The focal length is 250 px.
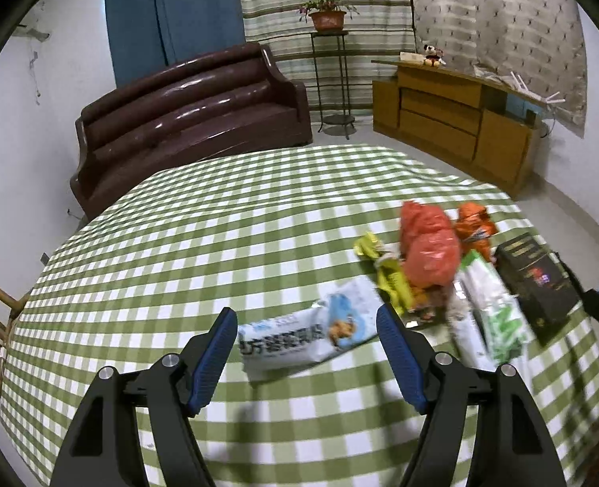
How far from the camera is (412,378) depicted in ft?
0.215

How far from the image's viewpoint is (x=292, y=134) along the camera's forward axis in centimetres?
172.3

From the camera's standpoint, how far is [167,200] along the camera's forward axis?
35.5cm

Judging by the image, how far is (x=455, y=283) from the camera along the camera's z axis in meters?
0.145

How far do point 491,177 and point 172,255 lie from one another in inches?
63.73

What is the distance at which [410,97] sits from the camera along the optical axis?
1.376m

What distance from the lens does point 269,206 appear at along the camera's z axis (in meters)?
0.271

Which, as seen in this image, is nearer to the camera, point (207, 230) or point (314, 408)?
point (314, 408)

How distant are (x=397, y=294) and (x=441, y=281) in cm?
3.3

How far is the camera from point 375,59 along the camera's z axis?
5.249 feet

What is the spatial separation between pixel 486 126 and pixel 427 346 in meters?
1.530

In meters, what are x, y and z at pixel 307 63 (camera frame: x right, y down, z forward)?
(0.060, -1.609, 1.751)

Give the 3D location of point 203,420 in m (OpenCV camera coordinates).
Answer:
(-0.064, 0.114, 0.118)

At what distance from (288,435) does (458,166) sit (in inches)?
67.88

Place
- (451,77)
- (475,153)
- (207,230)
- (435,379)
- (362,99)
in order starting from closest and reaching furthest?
1. (435,379)
2. (207,230)
3. (451,77)
4. (475,153)
5. (362,99)

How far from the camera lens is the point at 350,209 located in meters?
0.240

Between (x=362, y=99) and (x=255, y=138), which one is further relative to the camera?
(x=362, y=99)

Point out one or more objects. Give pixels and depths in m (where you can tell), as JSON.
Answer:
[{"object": "checked tablecloth", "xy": [231, 236], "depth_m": 0.243}, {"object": "yellow wrapper", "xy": [386, 274], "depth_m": 0.164}, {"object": "pale blue snack packet", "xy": [306, 333], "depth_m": 0.133}, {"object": "orange bag", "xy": [473, 224], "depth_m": 0.157}, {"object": "red plastic bag", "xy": [429, 248], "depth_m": 0.133}, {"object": "dark box", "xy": [536, 280]}]
